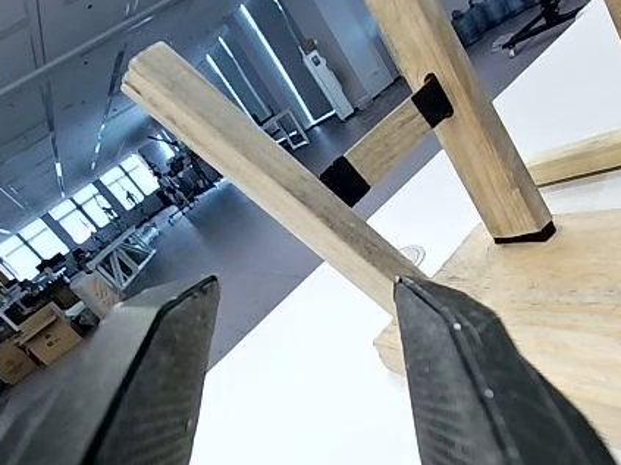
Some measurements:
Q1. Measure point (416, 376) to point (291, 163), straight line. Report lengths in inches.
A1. approx. 6.0 inches

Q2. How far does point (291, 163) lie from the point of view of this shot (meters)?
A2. approx. 0.220 meters

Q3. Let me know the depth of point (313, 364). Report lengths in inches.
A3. approx. 14.1 inches

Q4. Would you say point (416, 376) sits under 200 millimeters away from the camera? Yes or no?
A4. yes

